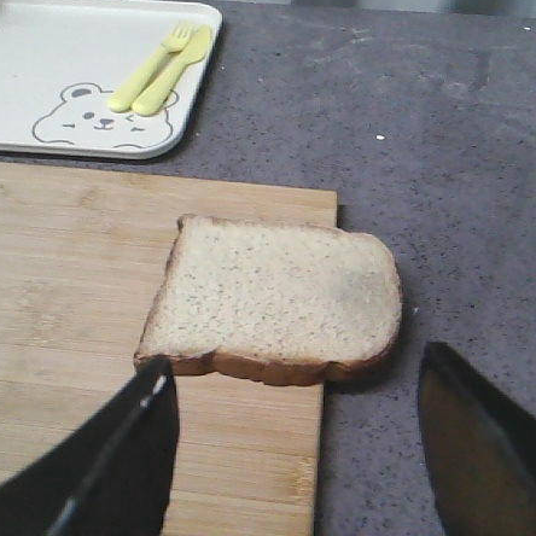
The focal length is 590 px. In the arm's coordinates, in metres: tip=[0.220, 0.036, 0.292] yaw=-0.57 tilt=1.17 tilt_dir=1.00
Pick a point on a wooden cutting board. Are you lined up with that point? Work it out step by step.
Wooden cutting board: pixel (35, 263)
Going straight down, the gripper lands: below the image
Gap right in the image ~ -0.165 m
Gap up in the image ~ 0.192 m
Image right, in the arm's axes = (cos(yaw), sin(yaw)) = (cos(-0.57), sin(-0.57)) = (0.842, -0.540)
Image up, in the arm's axes = (-sin(yaw), cos(yaw)) = (0.540, 0.842)
Move = gap right * image right + gap up * image up = -0.165 * (0.842, -0.540) + 0.192 * (0.540, 0.842) = (-0.035, 0.251) m
New position = tip + move = (0.220, 0.036) + (-0.035, 0.251) = (0.185, 0.287) m
Length of the move = sqrt((-0.035)**2 + 0.251**2) = 0.253 m
Lined up (within 0.02 m)? 0.253 >= 0.02, so no
